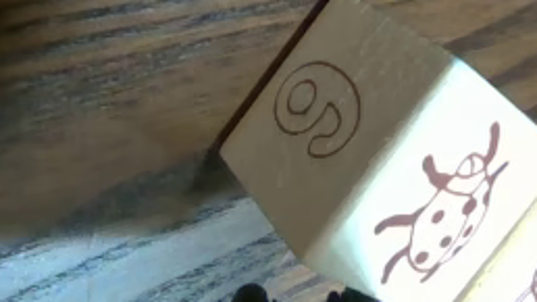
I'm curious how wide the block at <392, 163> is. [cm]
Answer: Approx. 4.0 centimeters.
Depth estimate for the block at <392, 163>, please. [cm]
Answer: Approx. 8.1 centimeters.
